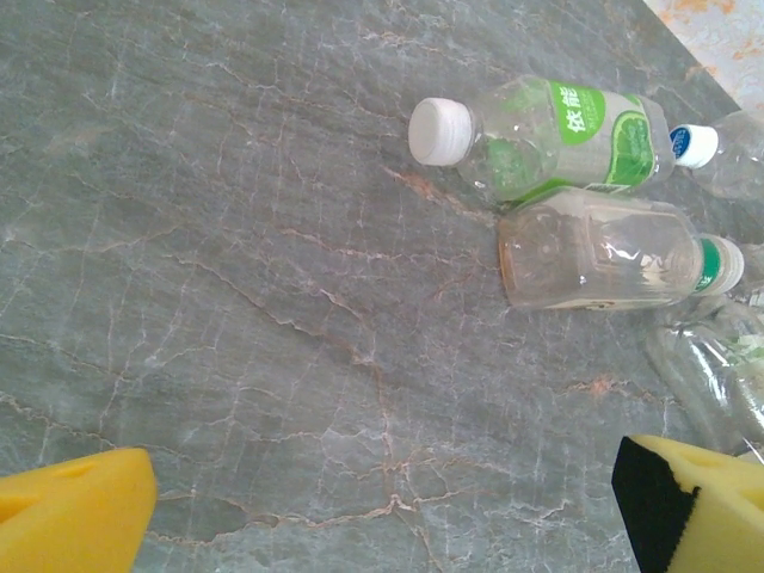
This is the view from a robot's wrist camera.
<question>left or right for the green-labelled bottle seen at x=549, y=136</question>
<answer>right</answer>
<question>At what distance from the camera does the green-labelled bottle seen at x=549, y=136 appear (mm)?</question>
<answer>233 millimetres</answer>
